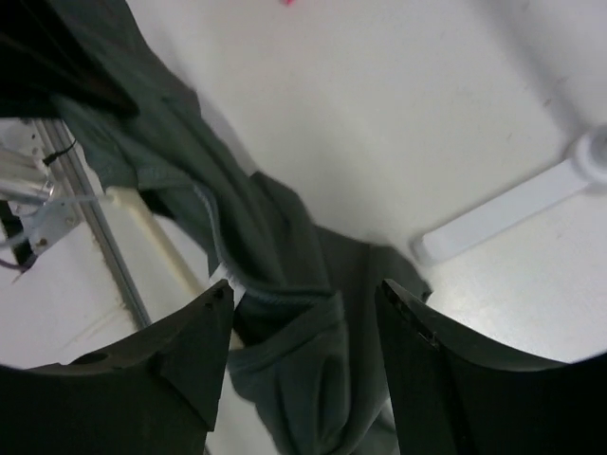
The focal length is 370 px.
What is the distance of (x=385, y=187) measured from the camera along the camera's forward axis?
0.392m

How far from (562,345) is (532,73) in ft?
0.862

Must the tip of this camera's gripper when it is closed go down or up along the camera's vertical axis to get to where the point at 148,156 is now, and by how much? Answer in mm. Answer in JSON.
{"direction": "up", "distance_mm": 64}

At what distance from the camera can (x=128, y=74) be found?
0.239 meters

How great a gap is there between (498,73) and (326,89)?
0.180 metres

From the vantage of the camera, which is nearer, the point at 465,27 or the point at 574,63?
the point at 574,63

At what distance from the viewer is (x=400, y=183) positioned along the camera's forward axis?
1.275 feet

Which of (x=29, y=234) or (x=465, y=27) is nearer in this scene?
(x=465, y=27)

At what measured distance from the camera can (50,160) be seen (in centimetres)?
50.1

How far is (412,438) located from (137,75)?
0.258 metres

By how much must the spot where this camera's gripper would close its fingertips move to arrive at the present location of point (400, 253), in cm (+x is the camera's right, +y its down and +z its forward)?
(9.6, 0.1, 23.0)

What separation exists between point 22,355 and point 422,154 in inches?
21.94

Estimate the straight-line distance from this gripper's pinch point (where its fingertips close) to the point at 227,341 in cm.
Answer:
3.6

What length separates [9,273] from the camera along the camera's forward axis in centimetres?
50.8

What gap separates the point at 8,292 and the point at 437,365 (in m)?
0.614

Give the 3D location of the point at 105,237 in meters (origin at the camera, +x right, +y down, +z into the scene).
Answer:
(-0.261, 0.010, 0.478)

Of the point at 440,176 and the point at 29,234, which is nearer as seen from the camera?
the point at 440,176

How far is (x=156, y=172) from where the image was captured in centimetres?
20.8

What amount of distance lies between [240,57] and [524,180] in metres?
0.353

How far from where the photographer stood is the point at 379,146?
40.0 centimetres

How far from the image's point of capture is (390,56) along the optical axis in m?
0.410

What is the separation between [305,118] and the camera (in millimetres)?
427

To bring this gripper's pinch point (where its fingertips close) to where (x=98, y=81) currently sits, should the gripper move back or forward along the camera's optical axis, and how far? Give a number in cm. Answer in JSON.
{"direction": "forward", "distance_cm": 6.9}

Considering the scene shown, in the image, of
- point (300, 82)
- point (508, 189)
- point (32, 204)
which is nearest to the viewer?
point (508, 189)

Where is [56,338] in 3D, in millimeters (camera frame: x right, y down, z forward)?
(-321, 139, 470)

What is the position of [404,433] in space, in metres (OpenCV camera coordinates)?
(0.027, 0.057, 0.103)

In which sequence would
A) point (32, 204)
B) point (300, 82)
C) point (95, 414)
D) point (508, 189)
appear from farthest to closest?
1. point (32, 204)
2. point (300, 82)
3. point (508, 189)
4. point (95, 414)
